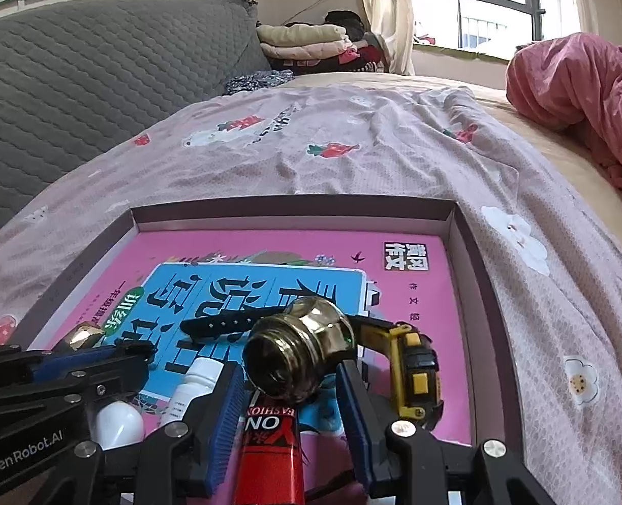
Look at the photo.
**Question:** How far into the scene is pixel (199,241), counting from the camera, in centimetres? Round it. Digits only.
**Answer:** 26

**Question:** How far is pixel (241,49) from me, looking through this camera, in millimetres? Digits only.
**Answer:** 1308

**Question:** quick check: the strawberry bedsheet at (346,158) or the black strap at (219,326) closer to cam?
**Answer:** black strap

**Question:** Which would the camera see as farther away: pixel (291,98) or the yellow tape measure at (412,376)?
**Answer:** pixel (291,98)

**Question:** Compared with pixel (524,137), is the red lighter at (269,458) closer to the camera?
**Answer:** yep

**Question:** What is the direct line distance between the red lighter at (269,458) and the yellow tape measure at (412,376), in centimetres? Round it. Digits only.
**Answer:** 6

